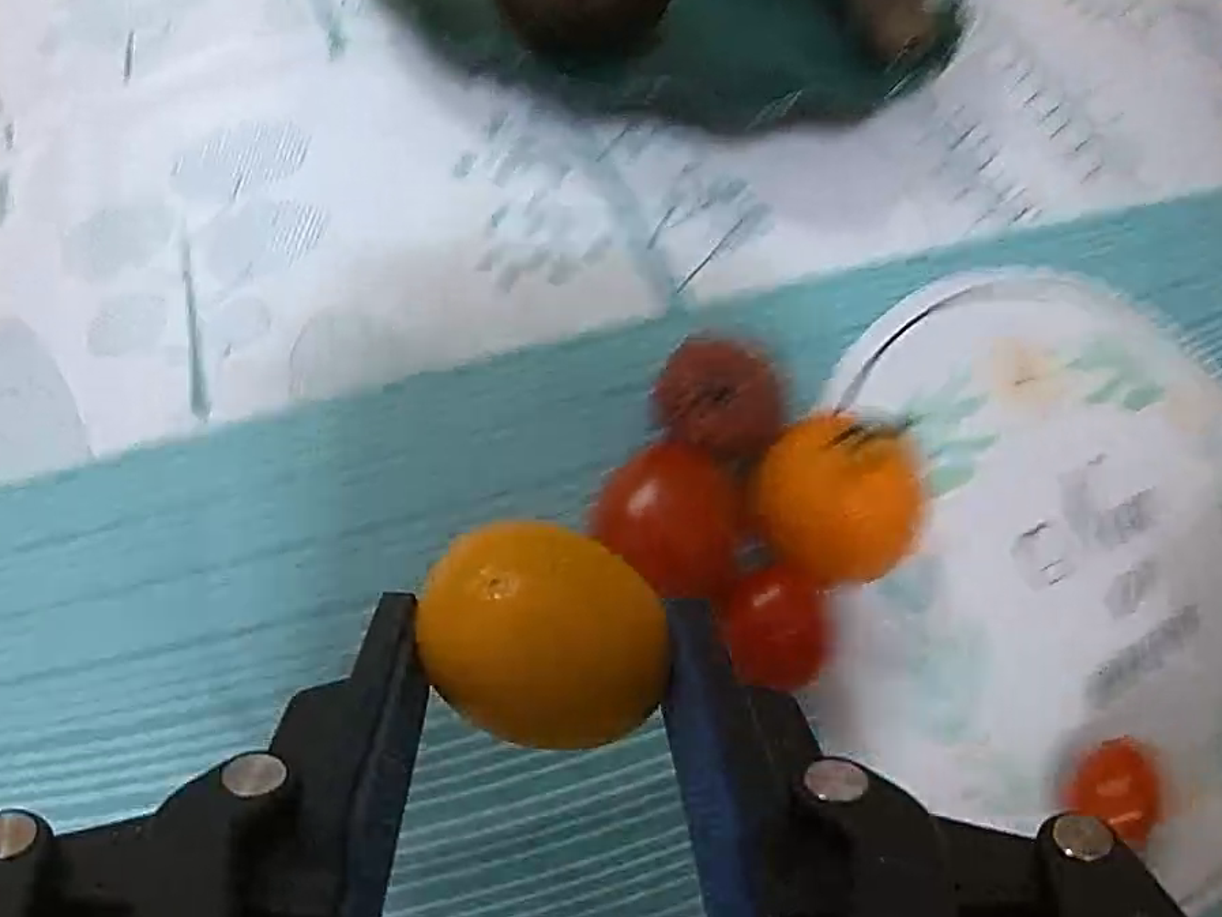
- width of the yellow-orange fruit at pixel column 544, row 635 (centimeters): 3.2
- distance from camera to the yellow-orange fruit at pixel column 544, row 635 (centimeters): 9.8
